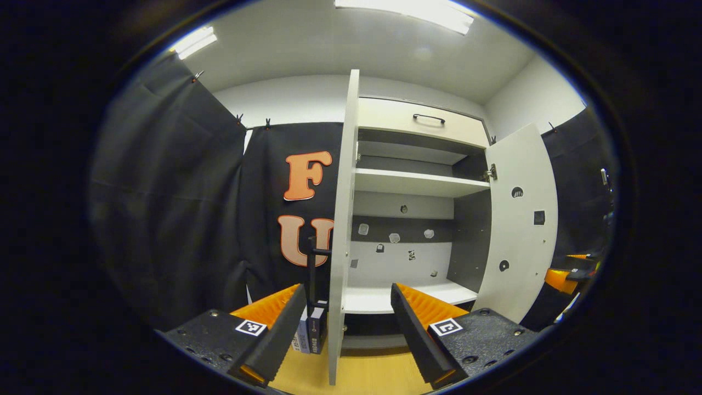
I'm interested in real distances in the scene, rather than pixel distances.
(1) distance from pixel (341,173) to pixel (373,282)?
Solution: 67.2 cm
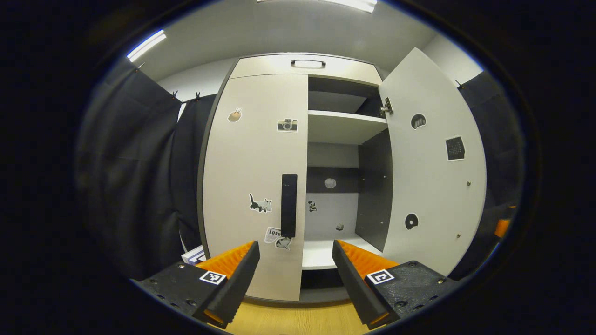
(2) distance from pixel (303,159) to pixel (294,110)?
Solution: 14.1 cm
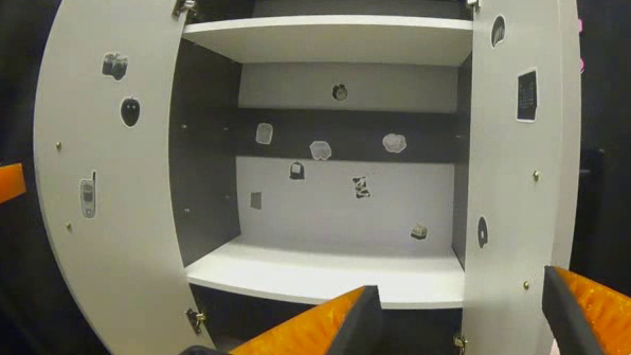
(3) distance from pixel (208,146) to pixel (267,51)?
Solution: 23.8 cm
